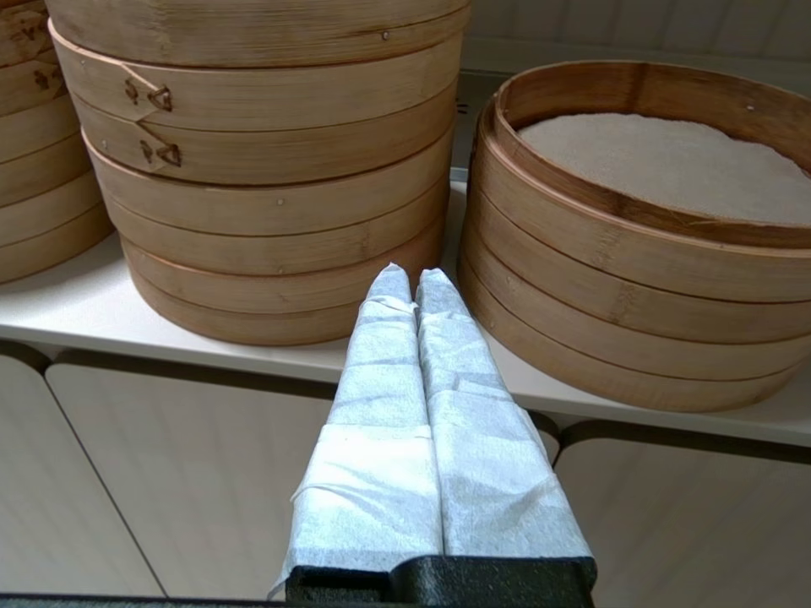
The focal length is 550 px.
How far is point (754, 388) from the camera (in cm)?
35.6
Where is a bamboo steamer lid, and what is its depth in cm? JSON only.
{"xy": [173, 32], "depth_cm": 28.1}
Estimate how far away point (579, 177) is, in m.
0.312
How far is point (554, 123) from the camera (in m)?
0.442
